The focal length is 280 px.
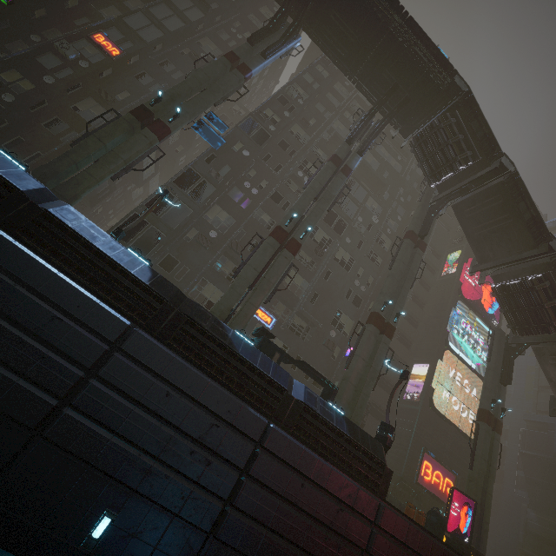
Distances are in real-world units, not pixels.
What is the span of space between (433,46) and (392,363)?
2898cm

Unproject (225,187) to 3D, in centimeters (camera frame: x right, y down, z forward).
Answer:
(-474, -818, 2505)

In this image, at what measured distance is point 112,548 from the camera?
7762 mm

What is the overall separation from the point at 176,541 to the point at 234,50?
2765 cm

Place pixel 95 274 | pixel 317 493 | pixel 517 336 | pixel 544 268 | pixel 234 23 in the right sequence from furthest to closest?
1. pixel 234 23
2. pixel 517 336
3. pixel 544 268
4. pixel 317 493
5. pixel 95 274

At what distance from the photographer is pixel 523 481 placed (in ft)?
138

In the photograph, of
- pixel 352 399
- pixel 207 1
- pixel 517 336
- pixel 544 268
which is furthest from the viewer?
pixel 207 1

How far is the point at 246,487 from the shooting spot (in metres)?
9.40

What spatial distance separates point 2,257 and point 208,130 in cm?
1511

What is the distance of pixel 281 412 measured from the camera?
11141mm

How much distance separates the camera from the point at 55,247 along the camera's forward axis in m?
9.34

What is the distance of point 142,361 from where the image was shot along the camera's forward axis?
9.07 metres

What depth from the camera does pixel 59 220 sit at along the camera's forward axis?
968 cm

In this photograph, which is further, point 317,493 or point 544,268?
point 544,268

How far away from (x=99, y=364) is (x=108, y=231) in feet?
41.3

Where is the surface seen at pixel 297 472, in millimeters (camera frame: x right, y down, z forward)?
(727, 7224, 10344)

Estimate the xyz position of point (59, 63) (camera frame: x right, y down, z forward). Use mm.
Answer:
(-16112, -15791, 20500)

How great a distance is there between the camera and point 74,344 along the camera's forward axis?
8.43 meters

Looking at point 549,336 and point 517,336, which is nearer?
point 549,336

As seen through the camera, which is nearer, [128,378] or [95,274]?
[128,378]

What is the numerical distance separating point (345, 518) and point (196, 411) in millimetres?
7144

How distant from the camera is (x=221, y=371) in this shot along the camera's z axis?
10805mm

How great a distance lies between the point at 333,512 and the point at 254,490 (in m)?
3.38
